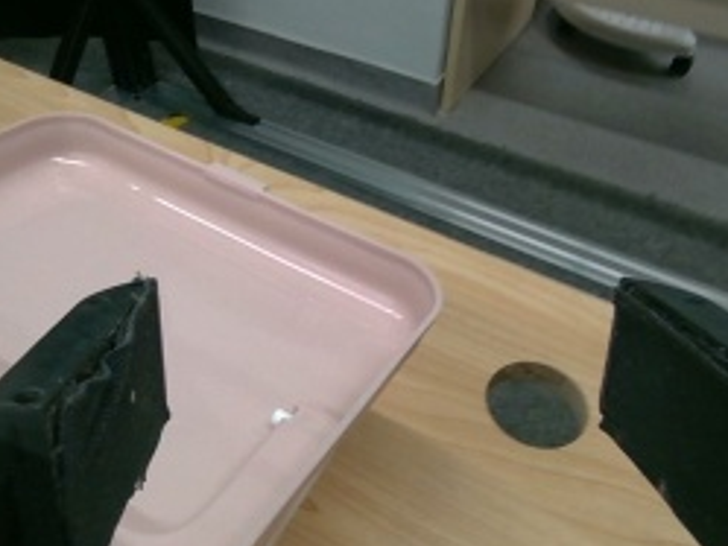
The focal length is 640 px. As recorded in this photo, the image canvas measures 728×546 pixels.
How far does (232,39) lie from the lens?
5.664 ft

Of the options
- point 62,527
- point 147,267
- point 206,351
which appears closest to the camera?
point 62,527

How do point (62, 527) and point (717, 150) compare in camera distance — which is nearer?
point (62, 527)

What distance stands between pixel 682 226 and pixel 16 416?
1.407 m

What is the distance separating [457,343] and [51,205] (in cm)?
21.1

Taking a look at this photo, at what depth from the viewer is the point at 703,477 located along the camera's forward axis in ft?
0.254

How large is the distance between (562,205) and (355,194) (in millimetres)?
429

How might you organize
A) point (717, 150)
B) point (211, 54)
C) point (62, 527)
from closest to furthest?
point (62, 527) → point (717, 150) → point (211, 54)

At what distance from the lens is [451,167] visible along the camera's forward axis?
141.2 cm

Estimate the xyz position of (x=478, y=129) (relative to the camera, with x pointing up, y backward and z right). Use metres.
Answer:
(0.338, -1.517, 0.266)

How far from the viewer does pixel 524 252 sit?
1.239 m

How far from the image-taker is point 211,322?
23.7 cm

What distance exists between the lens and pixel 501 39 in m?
1.707

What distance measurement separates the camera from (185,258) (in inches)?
10.26

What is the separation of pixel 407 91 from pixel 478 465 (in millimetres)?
1372

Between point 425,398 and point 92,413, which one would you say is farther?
point 425,398

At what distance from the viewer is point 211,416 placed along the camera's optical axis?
206mm

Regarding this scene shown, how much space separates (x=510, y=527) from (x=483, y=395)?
66 mm

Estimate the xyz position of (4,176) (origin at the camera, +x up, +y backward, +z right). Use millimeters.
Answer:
(44, -280, -164)

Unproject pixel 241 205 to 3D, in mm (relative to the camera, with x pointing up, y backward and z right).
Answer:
(30, -280, -55)

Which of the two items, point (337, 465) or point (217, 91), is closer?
point (337, 465)

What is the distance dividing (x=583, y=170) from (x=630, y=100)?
336 millimetres

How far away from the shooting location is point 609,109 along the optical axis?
1579mm
